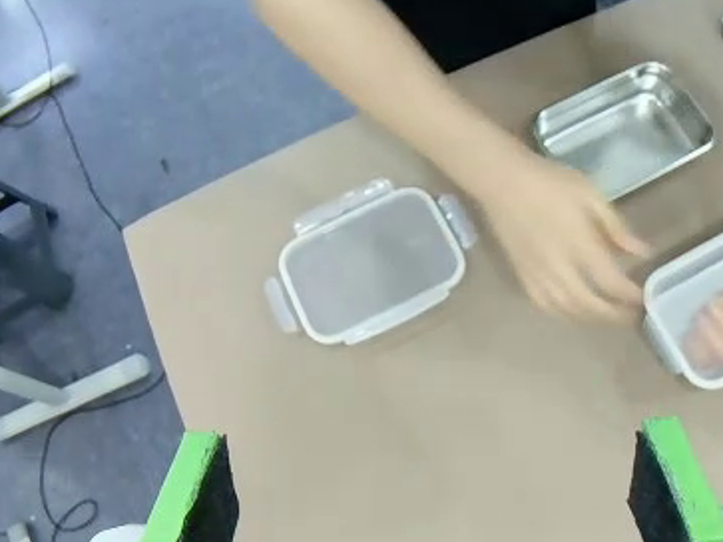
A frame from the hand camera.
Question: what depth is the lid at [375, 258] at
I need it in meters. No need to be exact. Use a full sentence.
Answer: The lid at [375, 258] lies at roughly 0.78 m from the camera.

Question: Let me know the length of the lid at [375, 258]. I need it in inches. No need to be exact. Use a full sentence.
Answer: The length of the lid at [375, 258] is about 9 in.

